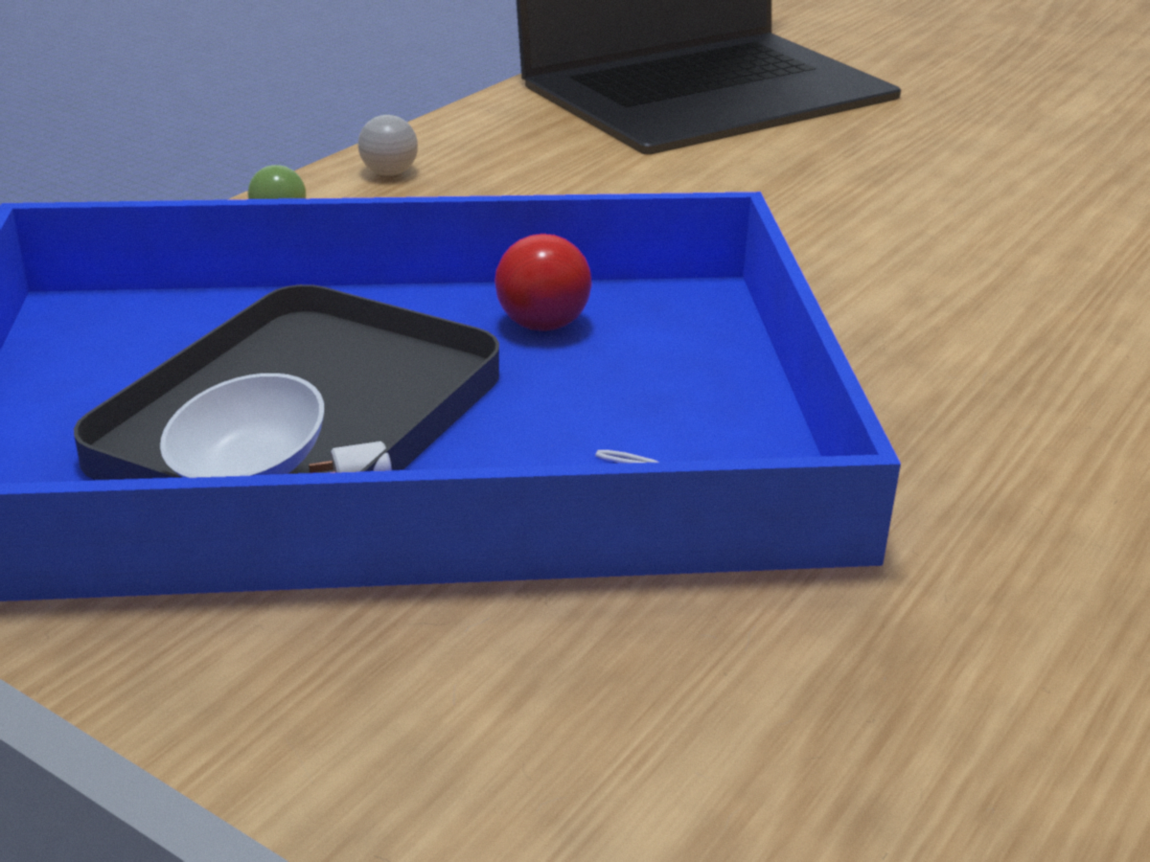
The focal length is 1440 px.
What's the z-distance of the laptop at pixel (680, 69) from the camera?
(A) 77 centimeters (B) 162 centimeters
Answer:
(B)
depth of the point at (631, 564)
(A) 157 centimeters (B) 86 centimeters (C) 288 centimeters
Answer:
(B)
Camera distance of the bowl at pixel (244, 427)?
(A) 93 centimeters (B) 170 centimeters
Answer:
(A)
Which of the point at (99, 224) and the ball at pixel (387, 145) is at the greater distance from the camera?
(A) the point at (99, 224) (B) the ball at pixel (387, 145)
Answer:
(B)
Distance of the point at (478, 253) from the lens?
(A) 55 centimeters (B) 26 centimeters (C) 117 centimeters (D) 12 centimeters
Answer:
(C)
